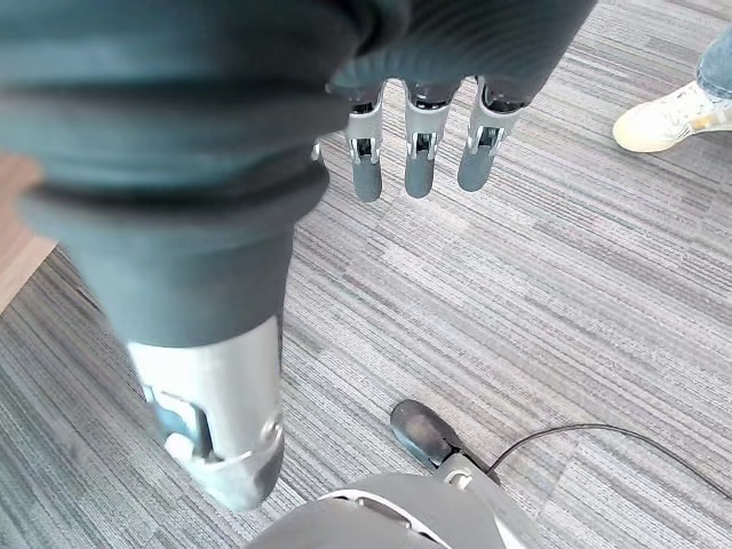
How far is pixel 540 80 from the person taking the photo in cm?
10.0

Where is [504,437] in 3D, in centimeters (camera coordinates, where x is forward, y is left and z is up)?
(55.2, -23.8, -22.2)

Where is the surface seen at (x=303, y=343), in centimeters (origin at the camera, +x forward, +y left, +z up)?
(63.9, 8.0, -9.2)

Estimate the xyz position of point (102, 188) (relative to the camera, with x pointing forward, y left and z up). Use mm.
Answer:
(49, 33, 14)

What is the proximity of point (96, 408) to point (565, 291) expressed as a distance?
33.31 inches

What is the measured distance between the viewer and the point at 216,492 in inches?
3.27

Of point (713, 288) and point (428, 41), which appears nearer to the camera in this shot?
point (428, 41)

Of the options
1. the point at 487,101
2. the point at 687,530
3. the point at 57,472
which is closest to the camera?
the point at 487,101

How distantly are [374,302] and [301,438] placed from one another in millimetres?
260

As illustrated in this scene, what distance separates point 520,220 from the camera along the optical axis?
62.7 centimetres

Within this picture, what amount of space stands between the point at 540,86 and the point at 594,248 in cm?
59.7

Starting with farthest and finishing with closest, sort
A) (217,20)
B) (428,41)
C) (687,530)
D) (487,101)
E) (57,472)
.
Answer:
1. (57,472)
2. (687,530)
3. (487,101)
4. (428,41)
5. (217,20)

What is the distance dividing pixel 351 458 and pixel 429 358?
203 mm

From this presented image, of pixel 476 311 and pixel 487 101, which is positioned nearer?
pixel 487 101

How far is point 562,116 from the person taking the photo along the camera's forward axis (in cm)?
66.2

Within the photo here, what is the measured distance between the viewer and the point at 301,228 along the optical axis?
69.3cm

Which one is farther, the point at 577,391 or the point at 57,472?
the point at 57,472

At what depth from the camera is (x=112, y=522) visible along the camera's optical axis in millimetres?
615

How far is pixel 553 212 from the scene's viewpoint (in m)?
0.621

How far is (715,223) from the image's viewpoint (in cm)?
57.4

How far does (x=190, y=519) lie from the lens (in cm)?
59.3

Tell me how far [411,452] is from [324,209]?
45.0 cm

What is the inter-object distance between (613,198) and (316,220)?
20.29 inches
